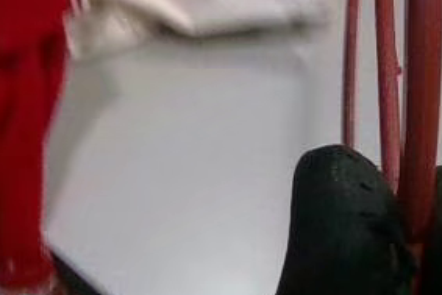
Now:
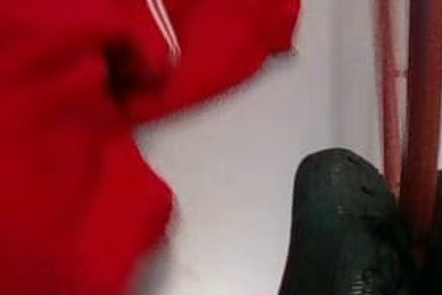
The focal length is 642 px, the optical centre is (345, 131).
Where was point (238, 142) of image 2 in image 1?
out of view
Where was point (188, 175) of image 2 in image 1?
hidden
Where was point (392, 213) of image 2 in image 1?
on the gripper
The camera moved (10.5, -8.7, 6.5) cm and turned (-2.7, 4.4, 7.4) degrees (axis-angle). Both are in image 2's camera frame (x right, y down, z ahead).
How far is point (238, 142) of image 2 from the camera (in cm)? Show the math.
Same point in image 1: out of view, so can't triangulate
Estimated depth ≈ 38.4 cm
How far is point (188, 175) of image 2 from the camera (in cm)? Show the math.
Same point in image 1: hidden, so can't triangulate
Estimated depth ≈ 35.3 cm
